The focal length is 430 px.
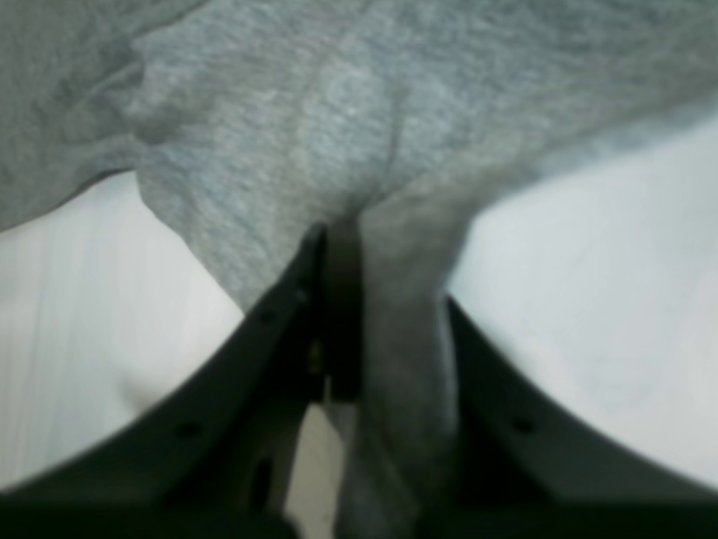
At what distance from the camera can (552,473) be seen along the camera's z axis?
5.1 centimetres

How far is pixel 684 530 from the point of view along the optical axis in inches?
1.52

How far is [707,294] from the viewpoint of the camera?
0.360 ft

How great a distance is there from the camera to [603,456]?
5.3 cm

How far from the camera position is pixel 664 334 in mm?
113

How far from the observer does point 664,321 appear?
0.113m

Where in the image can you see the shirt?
[395,305]

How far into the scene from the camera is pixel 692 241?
4.39 inches
